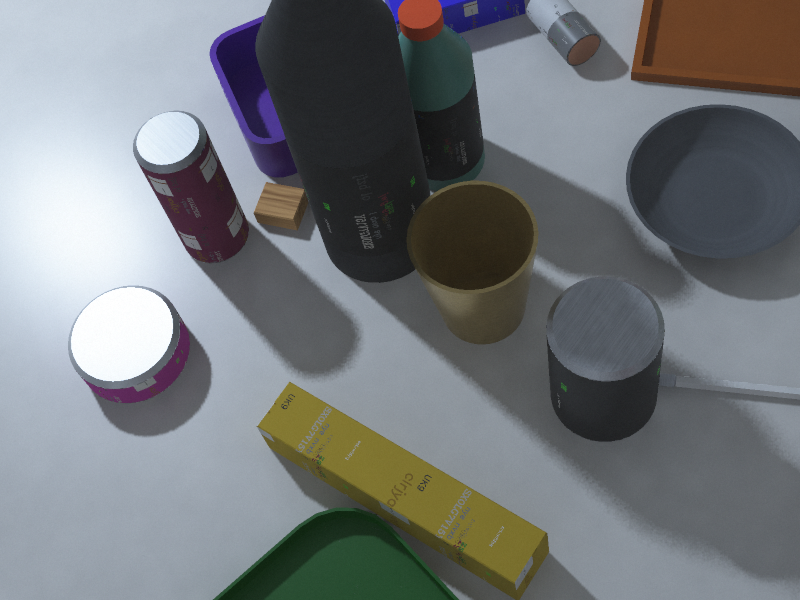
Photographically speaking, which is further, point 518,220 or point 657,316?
point 518,220

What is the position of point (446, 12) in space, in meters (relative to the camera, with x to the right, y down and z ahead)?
(0.038, -0.236, 1.033)

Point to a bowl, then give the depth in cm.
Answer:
(717, 181), 95.5 cm

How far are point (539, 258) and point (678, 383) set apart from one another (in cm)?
14.4

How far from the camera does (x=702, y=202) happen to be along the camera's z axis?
3.109 feet

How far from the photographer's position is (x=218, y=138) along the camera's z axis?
3.418 feet

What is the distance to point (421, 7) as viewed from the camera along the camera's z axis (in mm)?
852

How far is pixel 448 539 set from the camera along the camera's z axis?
81.1 centimetres

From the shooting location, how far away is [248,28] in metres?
1.034

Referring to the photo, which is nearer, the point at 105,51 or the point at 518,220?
the point at 518,220

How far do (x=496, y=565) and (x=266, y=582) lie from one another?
0.163m

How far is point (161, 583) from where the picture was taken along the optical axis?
867mm

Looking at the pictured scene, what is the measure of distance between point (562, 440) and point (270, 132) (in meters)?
0.358

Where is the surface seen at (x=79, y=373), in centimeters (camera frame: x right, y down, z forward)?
(-23.3, 5.4, 91.7)

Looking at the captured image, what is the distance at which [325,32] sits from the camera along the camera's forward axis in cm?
73.2

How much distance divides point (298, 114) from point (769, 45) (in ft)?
1.428

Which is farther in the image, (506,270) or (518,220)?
(506,270)

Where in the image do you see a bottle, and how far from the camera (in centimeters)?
[441,94], 88.2 centimeters

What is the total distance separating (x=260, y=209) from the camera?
98.3cm
